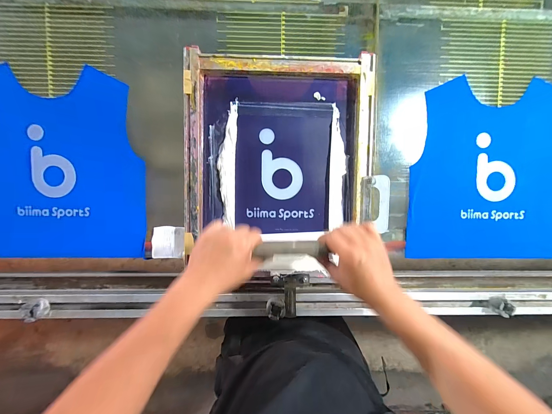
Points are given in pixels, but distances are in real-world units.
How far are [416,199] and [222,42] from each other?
1.826ft

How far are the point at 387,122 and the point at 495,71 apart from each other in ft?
0.89

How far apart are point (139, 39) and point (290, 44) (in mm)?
326

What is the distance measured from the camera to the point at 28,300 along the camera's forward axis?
476mm

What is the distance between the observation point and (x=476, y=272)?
0.57 m

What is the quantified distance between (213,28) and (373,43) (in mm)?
360

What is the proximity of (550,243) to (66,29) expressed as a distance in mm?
1194

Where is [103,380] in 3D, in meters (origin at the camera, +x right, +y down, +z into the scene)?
(-0.186, 0.187, 0.251)

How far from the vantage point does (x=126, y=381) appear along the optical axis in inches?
9.95

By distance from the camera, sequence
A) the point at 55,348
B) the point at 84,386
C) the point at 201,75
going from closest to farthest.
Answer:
the point at 84,386 → the point at 201,75 → the point at 55,348

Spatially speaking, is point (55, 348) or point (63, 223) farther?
point (55, 348)

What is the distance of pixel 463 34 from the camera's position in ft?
1.70

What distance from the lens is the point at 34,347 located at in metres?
1.30

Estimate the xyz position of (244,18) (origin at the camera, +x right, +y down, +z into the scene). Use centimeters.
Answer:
(-6.9, -41.3, 51.1)

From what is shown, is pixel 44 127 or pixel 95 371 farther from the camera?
pixel 44 127

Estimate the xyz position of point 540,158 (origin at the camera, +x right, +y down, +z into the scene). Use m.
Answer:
(0.586, -0.107, 0.516)

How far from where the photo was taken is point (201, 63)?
0.48 metres

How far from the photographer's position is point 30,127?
50.1cm

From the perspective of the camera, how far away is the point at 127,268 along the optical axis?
4.192ft

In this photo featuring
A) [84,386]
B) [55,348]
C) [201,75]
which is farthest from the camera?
[55,348]

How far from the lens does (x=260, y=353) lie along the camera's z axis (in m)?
0.42

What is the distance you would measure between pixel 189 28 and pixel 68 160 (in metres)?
0.39

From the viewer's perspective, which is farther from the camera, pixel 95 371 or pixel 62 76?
pixel 62 76
